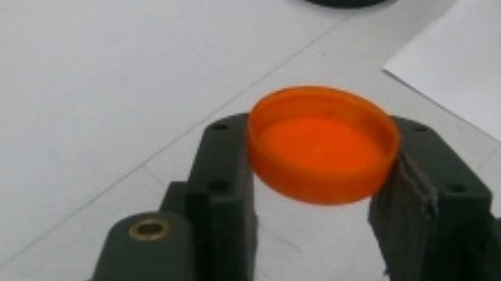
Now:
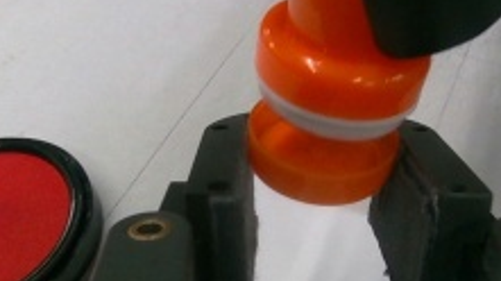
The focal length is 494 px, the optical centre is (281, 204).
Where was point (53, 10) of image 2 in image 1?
out of view
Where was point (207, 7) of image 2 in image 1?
out of view
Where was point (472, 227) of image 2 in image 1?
on the gripper
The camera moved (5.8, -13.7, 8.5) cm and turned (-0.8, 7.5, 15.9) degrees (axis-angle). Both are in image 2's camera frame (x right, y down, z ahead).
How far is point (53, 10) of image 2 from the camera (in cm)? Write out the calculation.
Match in image 1: out of view, so can't triangulate
Depth ≈ 23.1 cm
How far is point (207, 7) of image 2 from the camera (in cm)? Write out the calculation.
Match in image 1: out of view, so can't triangulate
Depth ≈ 23.0 cm
